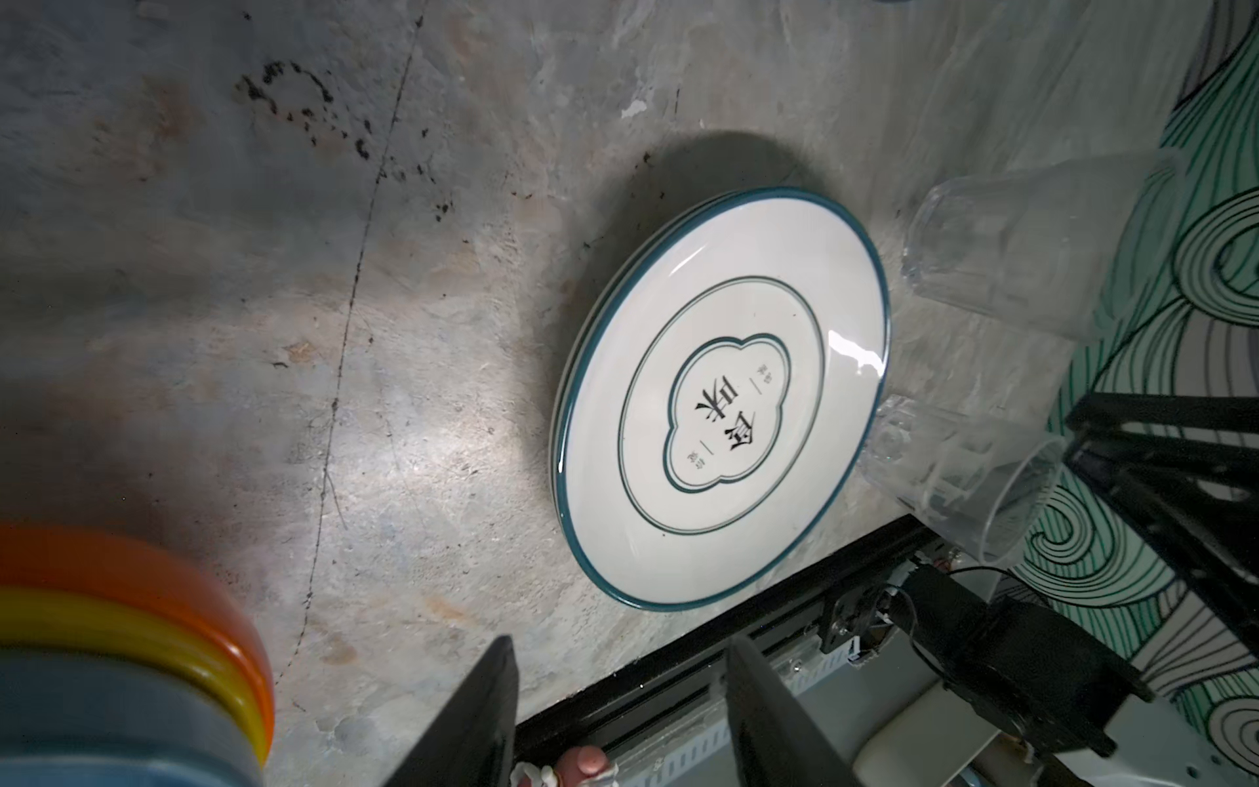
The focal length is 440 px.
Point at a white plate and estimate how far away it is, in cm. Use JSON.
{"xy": [723, 381], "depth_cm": 22.3}
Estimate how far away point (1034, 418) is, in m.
0.476
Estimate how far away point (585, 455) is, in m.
0.186
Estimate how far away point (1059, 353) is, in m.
0.447
